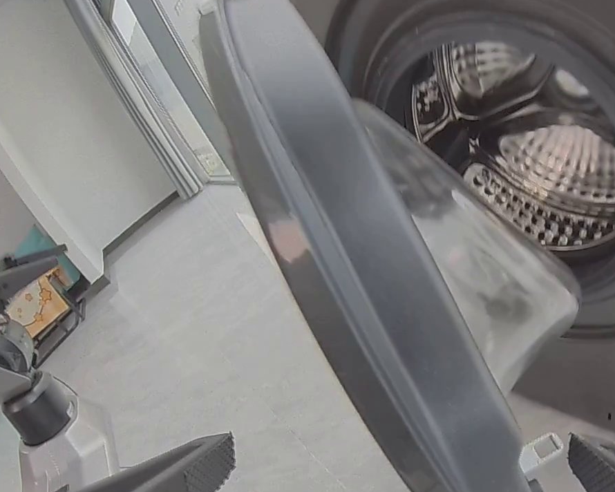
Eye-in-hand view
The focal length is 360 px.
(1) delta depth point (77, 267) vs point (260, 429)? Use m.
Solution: 2.0 m.
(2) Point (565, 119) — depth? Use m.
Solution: 0.5 m.
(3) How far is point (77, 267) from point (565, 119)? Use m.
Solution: 3.4 m.
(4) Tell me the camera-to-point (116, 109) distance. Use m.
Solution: 3.3 m.
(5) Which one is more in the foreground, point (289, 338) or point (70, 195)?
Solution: Point (289, 338).
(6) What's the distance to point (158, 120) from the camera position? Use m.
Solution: 3.3 m.
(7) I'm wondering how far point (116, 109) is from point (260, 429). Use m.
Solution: 3.5 m.
